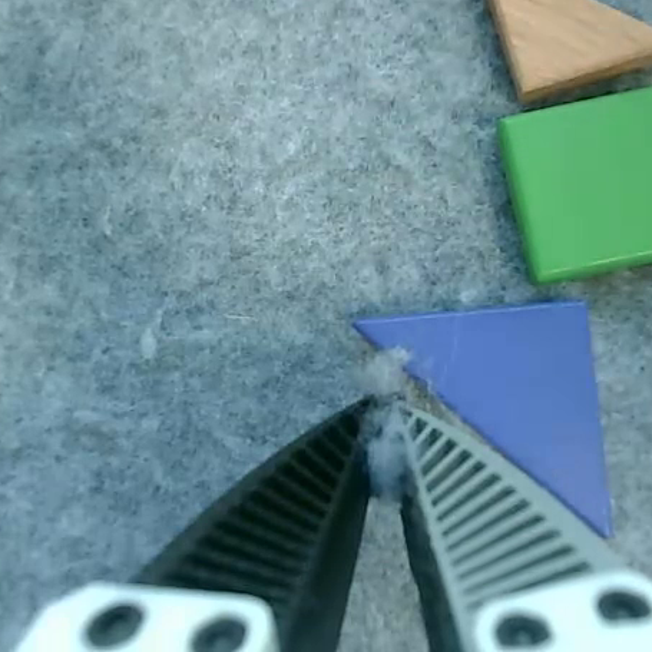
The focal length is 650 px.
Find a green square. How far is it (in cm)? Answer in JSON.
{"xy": [603, 194], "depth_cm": 12.9}
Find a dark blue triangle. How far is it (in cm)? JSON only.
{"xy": [510, 368], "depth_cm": 12.7}
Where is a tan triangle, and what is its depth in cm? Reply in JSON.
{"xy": [565, 39], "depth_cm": 13.4}
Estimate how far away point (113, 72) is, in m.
0.152
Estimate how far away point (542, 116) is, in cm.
13.2
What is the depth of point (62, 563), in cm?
14.0
